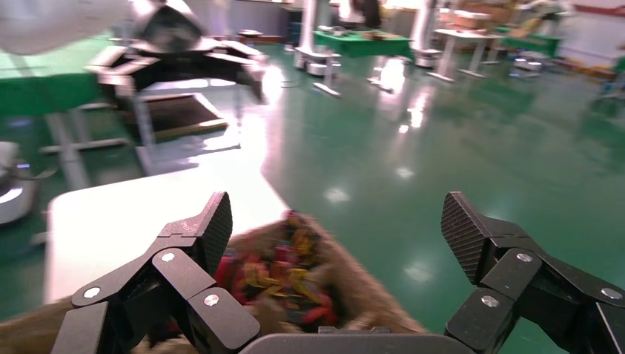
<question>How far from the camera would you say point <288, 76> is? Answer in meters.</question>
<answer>In camera coordinates, point <288, 76> has a depth of 4.45 metres.</answer>
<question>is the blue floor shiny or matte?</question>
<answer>Shiny, but it's green, not blue</answer>
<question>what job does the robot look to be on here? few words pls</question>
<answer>Probably picking items from a bin</answer>
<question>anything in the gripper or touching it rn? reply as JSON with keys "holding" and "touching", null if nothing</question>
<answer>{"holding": null, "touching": null}</answer>
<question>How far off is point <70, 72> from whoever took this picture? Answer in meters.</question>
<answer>Point <70, 72> is at a depth of 1.20 metres.</answer>
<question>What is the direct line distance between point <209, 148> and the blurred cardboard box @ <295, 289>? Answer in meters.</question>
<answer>The distance separating point <209, 148> and the blurred cardboard box @ <295, 289> is roughly 1.50 metres.</answer>
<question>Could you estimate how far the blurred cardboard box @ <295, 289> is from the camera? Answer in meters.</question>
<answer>The depth of the blurred cardboard box @ <295, 289> is 0.41 metres.</answer>
